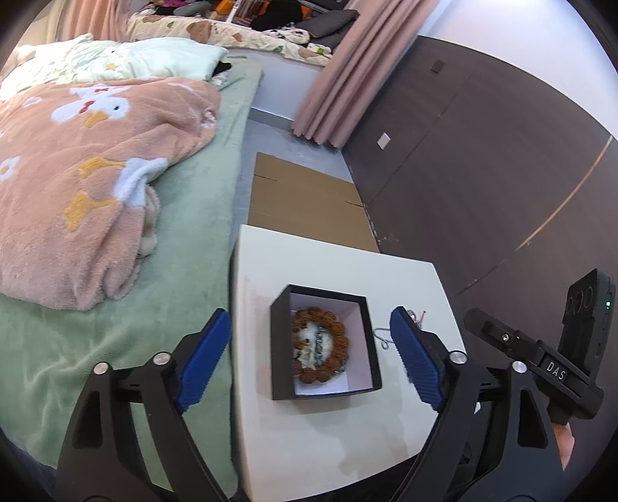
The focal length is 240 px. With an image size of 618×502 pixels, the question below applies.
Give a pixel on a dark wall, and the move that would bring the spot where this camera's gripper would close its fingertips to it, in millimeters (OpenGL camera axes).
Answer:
[483, 162], offset (701, 379, -596)

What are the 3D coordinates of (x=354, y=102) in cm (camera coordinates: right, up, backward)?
(32.0, 102.5, -143.3)

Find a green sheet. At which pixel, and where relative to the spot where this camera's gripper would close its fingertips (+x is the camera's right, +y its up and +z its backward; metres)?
(185, 277), offset (-0.149, -0.002, -0.127)

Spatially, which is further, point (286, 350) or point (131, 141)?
point (131, 141)

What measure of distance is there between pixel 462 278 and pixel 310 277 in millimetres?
719

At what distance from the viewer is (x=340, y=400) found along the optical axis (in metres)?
0.246

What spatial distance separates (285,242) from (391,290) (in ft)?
0.683

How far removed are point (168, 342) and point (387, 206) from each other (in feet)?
4.032

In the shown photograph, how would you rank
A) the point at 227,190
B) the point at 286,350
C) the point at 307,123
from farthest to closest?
the point at 307,123 → the point at 227,190 → the point at 286,350

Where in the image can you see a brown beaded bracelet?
[335,340]

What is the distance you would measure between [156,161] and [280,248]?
0.228 metres

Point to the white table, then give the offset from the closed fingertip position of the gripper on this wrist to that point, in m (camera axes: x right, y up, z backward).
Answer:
[332,436], offset (0.027, -0.183, -0.080)

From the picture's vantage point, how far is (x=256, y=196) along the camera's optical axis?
1.087 metres

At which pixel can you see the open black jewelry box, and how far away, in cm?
(281, 348), 22.3 cm

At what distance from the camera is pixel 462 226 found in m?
0.801

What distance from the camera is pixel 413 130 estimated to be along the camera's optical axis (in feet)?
3.644

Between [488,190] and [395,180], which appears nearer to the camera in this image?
[488,190]

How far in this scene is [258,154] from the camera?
4.287 feet

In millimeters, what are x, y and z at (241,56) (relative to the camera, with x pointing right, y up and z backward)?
(-424, 1206, -1093)

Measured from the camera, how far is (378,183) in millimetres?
1343

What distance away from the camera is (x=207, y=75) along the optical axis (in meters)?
0.535

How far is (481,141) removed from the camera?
730 mm
